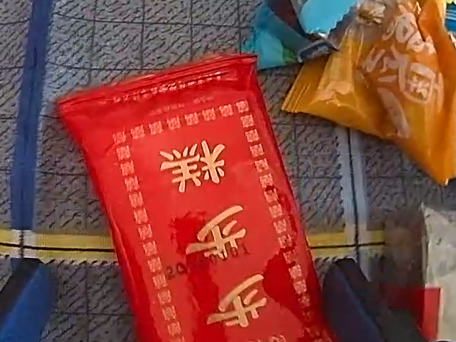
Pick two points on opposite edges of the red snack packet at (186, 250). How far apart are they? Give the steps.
Physical size ≈ 5.0 cm
Endpoints: (120, 271), (299, 217)
Size in pixels = sqrt((299 - 120)^2 + (271 - 217)^2) = 187 px
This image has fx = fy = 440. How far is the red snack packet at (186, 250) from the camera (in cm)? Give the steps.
Distance from the camera = focal length * physical size / size in pixels = 440 * 5.0 / 187 = 11.8 cm
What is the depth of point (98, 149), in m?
0.12
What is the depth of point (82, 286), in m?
0.12
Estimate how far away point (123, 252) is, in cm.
11.2
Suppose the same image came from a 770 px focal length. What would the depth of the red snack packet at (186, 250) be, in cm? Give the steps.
Distance from the camera = focal length * physical size / size in pixels = 770 * 5.0 / 187 = 20.6 cm
